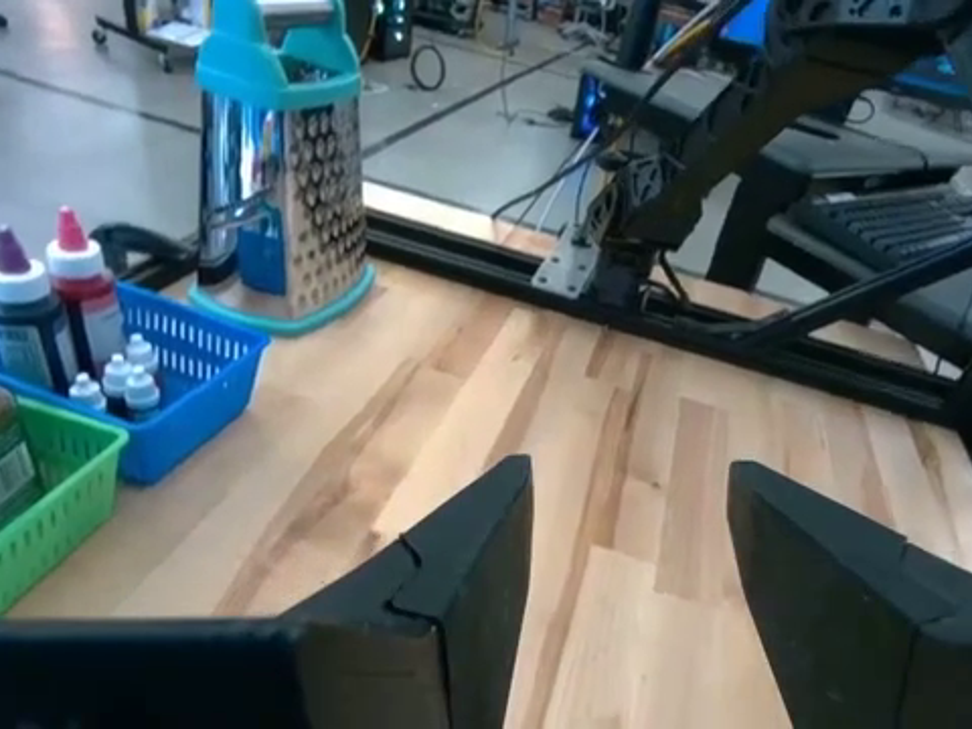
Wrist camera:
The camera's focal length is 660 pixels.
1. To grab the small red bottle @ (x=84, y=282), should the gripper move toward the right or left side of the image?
Left
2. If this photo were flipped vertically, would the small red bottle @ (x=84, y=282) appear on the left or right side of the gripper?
Left
